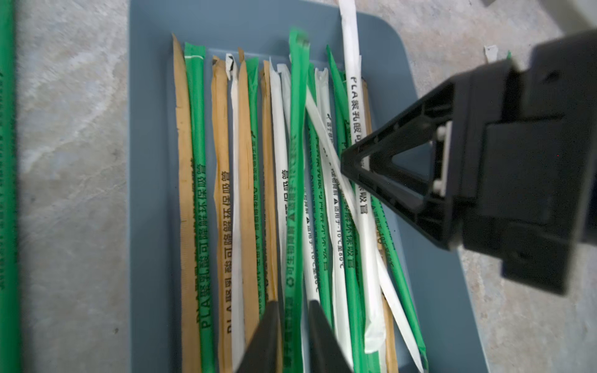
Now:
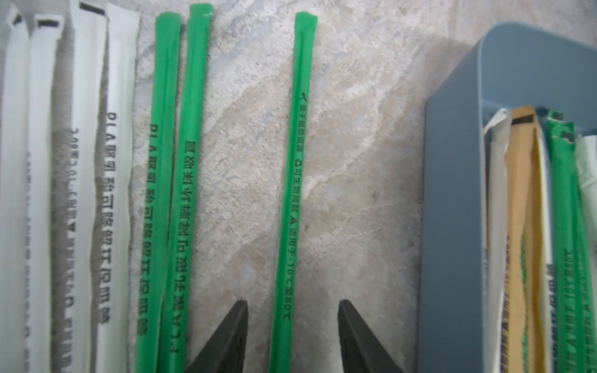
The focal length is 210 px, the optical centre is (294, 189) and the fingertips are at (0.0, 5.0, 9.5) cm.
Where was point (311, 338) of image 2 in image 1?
[51, 298]
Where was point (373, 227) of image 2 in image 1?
[117, 182]
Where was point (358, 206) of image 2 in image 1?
[96, 167]
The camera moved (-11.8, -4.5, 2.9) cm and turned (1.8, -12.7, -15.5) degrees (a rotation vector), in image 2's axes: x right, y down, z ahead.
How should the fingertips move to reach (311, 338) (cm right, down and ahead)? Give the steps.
In image 1: (51, 298)
Lens distortion: small
With the camera's turn undone = (51, 298) rotated by (-1.8, 12.7, 15.5) degrees = (121, 233)
Shift in x = 121 - 311 = -190 px
Pixels from centre = 121 - 294 = -173 px
Depth = (focal length · move right - pixels from centre · move ahead) / shift = (210 · (-11.8) - (-173) · 2.9) / (-190) = (-2478 - (-501.7)) / (-190) = -1976.3 / (-190) = 10.4 cm
Right of the camera ≈ 0.8 cm
Down from the camera ≈ 6.9 cm
Offset = (right, down, depth) - fingertips = (0.8, 6.9, 10.4) - (0.0, 5.0, 9.5) = (0.8, 1.9, 0.9) cm
Between the fingers? no
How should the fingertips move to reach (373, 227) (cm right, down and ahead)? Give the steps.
In image 1: (117, 182)
Lens distortion: small
With the camera's turn undone = (117, 182) rotated by (-1.8, 12.7, 15.5) degrees = (191, 154)
Shift in x = 191 - 373 = -182 px
Pixels from centre = 191 - 294 = -103 px
Depth = (focal length · move right - pixels from centre · move ahead) / shift = (210 · (-11.8) - (-103) · 2.9) / (-182) = (-2478 - (-298.7)) / (-182) = -2179.3 / (-182) = 12.0 cm
Right of the camera = (x - centre x) · depth / focal length = (373 - 294) · 12.0 / 210 = 4.5 cm
Down from the camera = (y - centre y) · depth / focal length = (227 - 189) · 12.0 / 210 = 2.2 cm
Offset = (right, down, depth) - fingertips = (4.5, 2.2, 12.0) - (0.0, 5.0, 9.5) = (4.5, -2.8, 2.5) cm
Between the fingers? no
